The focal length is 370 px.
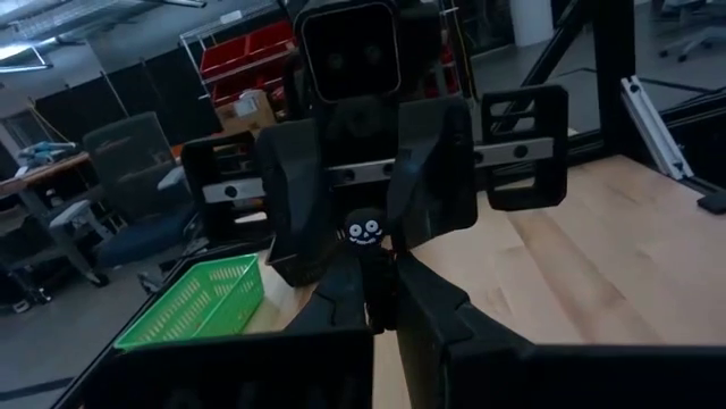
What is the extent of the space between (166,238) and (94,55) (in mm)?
3737

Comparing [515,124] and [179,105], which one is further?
[179,105]

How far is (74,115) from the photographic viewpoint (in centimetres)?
424.7

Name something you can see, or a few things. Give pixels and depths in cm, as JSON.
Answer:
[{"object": "black grinning trinket", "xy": [363, 231], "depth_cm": 10.4}]

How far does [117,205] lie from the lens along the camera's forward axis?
2219mm

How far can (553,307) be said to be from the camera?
0.325 m

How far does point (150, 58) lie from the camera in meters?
4.014

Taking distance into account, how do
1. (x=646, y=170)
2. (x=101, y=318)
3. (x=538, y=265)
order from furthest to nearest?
(x=101, y=318)
(x=646, y=170)
(x=538, y=265)

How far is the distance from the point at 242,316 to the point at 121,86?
188.06 inches

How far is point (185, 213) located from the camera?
2071 mm

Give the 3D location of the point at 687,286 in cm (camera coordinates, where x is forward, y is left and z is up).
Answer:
(29.8, -26.5, -6.5)

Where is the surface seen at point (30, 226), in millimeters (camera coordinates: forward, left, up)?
(3038, 2801, -157)

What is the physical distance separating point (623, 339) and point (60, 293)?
406.9 centimetres

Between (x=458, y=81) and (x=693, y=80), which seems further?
(x=458, y=81)

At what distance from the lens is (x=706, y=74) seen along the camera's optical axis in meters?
2.921

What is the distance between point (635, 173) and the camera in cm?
47.4

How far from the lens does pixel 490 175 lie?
182 mm

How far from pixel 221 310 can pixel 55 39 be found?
5.480 m
